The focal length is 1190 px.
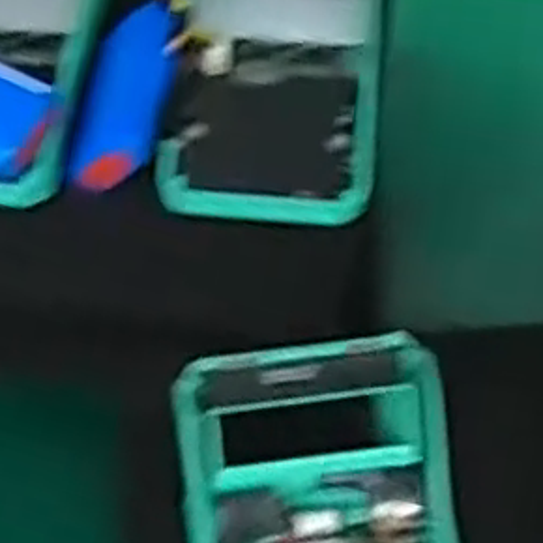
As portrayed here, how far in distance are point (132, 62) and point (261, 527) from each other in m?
0.18

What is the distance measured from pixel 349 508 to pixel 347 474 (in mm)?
12

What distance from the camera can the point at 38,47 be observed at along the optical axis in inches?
18.41

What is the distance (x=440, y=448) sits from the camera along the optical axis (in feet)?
1.20

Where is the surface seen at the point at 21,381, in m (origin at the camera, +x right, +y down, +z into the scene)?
(-0.115, 0.050, 0.537)

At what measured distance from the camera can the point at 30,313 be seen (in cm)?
53.6

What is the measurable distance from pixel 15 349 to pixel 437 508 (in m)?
0.24

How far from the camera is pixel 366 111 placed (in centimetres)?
44.3

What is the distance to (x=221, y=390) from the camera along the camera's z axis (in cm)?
35.4

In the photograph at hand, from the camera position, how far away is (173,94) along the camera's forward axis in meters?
0.43

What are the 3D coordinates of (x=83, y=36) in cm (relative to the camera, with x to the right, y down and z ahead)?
(-7.4, -9.2, 46.0)

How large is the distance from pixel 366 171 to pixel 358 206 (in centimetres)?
1.3

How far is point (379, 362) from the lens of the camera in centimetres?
36.4

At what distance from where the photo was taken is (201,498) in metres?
0.36

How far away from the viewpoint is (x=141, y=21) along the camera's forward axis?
1.471 ft

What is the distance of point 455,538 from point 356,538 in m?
0.03

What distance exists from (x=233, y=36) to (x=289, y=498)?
0.619 ft

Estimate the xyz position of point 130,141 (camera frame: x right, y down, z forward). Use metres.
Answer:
(-0.051, -0.047, 0.422)
